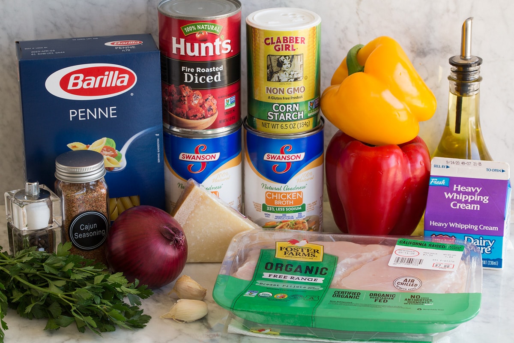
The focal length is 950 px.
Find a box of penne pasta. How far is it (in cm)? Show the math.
Pixel: (96, 111)
Edge pixels: (46, 40), (162, 208)
Apparent span = √((162 - 46)² + (208 - 40)²) = 204 px
Actual span ≈ 18.0 cm
Depth = focal length · actual span / apparent span = 950 · 18.0 / 204 = 83.8 cm
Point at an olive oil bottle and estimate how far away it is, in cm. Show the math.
Pixel: (461, 110)
Edge pixels: (421, 235), (472, 19)
Apparent span = √((472 - 421)² + (235 - 19)²) = 222 px
Actual span ≈ 20.9 cm
Depth = focal length · actual span / apparent span = 950 · 20.9 / 222 = 89.4 cm
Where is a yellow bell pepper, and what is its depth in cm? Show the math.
Pixel: (378, 95)
Edge pixels: (336, 70), (426, 120)
Apparent span = √((426 - 336)² + (120 - 70)²) = 103 px
Actual span ≈ 9.2 cm
Depth = focal length · actual span / apparent span = 950 · 9.2 / 103 = 84.9 cm
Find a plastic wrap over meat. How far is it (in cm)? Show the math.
Pixel: (350, 285)
Edge pixels: (216, 281), (480, 289)
Apparent span = √((480 - 216)² + (289 - 281)²) = 264 px
Actual span ≈ 21.7 cm
Depth = focal length · actual span / apparent span = 950 · 21.7 / 264 = 78.1 cm
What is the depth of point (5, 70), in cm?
91.2
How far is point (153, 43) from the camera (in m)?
0.853
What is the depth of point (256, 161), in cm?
87.7
